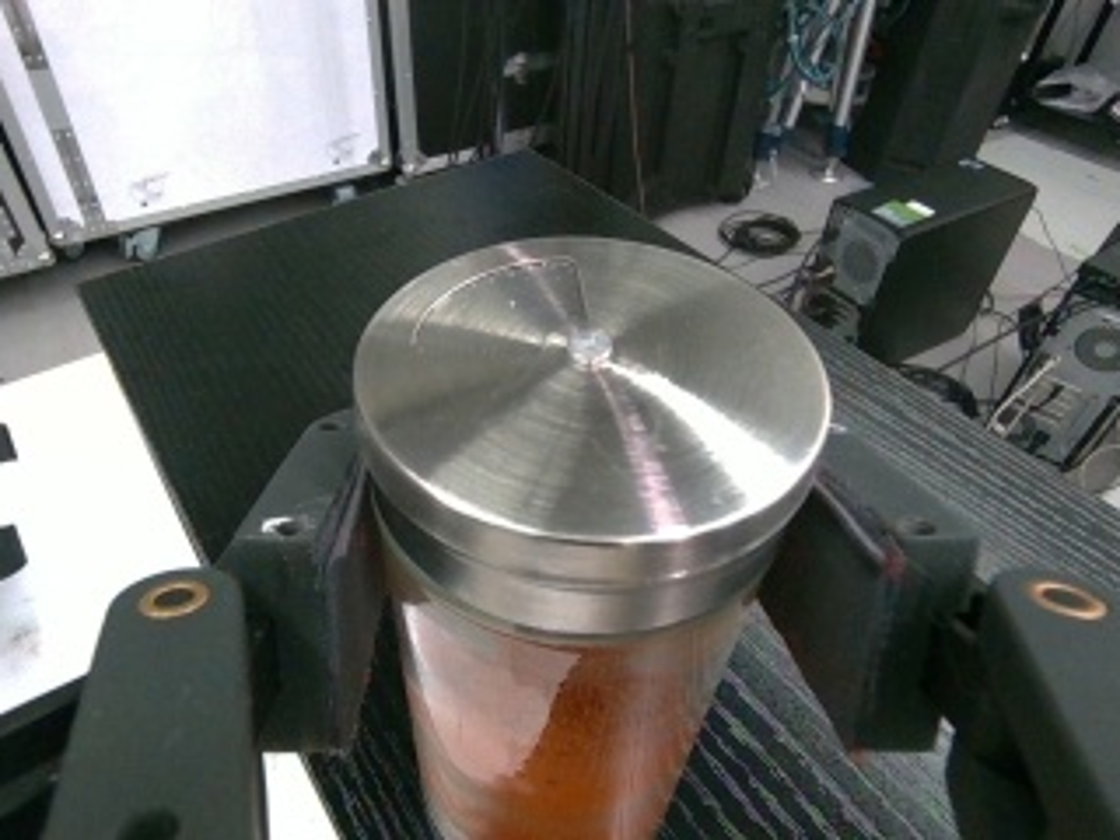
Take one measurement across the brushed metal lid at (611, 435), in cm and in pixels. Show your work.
Actual size ≈ 3.8 cm
Opposite edges: (362, 435), (824, 435)
Size in pixels = 824 − 362 = 462 px
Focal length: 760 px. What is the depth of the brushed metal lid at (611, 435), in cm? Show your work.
Distance = focal length × actual size ÷ size in pixels = 760 × 3.8 ÷ 462 = 6.3 cm
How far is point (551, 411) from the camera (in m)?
0.064
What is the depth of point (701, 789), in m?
0.143
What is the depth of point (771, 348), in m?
0.070
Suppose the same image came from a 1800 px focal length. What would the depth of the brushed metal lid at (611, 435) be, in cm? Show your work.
Distance = focal length × actual size ÷ size in pixels = 1800 × 3.8 ÷ 462 = 14.8 cm
